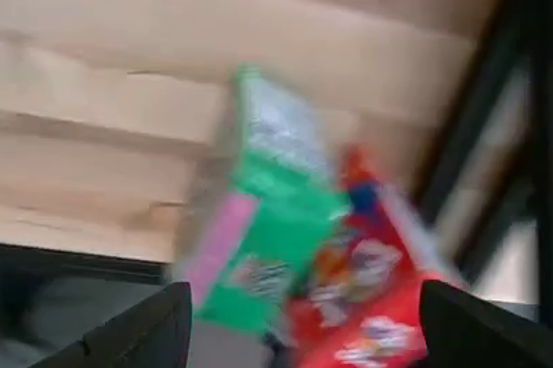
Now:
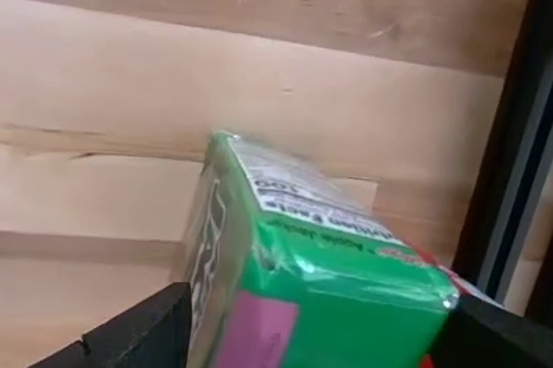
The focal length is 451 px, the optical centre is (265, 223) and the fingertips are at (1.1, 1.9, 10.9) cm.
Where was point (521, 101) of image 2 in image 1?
[482, 63]
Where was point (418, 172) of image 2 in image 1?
[393, 108]
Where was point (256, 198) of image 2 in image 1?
[247, 133]
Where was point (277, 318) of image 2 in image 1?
[245, 205]
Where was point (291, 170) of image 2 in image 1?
[283, 111]
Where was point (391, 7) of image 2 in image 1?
out of view
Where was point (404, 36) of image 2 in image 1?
[389, 0]
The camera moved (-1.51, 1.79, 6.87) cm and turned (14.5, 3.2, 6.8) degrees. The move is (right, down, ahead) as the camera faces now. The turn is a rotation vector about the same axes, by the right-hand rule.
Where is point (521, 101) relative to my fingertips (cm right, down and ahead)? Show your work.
Same point in image 1: (482, 63)
Lens distortion: small
With the camera's turn undone = (482, 63) rotated by (-14.5, -3.2, -6.8) degrees = (428, 165)
Disparity in x = 428 - 521 = -93 px
Pixels from centre = 428 - 265 = 163 px
Depth = (focal length * move right - pixels from centre * move ahead) / disparity = (451 * (-1.51) - 163 * 6.87) / (-93) = (-681.01 - 1119.81) / (-93) = -1800.82 / (-93) = 19.4 cm
Right of the camera ~ 11.2 cm
Down from the camera ~ -5.3 cm
Offset = (right, down, depth) - fingertips = (11.2, -5.3, 19.4) - (1.1, 1.9, 10.9) = (10.1, -7.2, 8.5) cm
Between the fingers? no
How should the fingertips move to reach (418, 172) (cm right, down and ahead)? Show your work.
Same point in image 1: (393, 108)
Lens distortion: small
With the camera's turn undone = (393, 108) rotated by (-14.5, -3.2, -6.8) degrees = (355, 213)
Disparity in x = 355 - 418 = -63 px
Pixels from centre = 355 - 265 = 90 px
Depth = (focal length * move right - pixels from centre * move ahead) / disparity = (451 * (-1.51) - 90 * 6.87) / (-63) = (-681.01 - 618.3) / (-63) = -1299.31 / (-63) = 20.6 cm
Right of the camera = (x - centre x) * depth / focal length = (418 - 265) * 20.6 / 451 = 7.0 cm
Down from the camera = (y - centre y) * depth / focal length = (172 - 223) * 20.6 / 451 = -2.3 cm
Offset = (right, down, depth) - fingertips = (7.0, -2.3, 20.6) - (1.1, 1.9, 10.9) = (5.9, -4.2, 9.7) cm
Between the fingers? no
